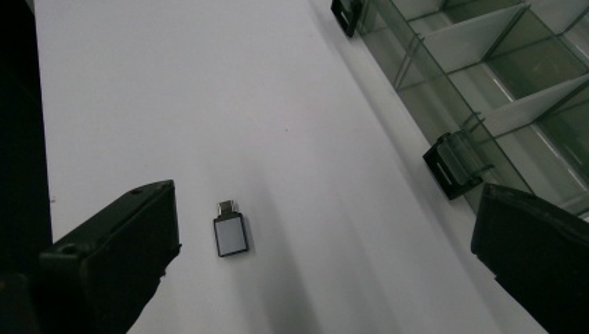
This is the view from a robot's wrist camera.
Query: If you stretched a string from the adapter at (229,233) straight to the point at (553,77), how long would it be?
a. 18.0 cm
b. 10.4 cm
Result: a
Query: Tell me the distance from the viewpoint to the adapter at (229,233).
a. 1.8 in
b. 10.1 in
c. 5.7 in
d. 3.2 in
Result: c
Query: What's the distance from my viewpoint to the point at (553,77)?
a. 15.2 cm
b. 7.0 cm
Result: a
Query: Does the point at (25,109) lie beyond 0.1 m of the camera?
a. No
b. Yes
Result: b
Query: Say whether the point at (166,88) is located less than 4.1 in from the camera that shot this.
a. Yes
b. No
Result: b
